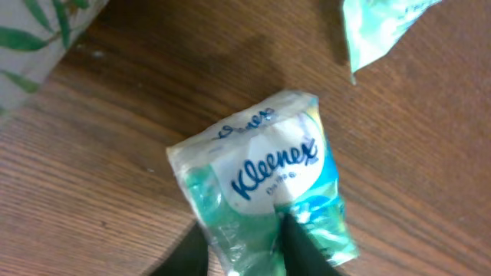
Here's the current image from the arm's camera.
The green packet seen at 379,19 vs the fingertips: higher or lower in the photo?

higher

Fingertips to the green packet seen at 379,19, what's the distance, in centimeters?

8.8 centimeters

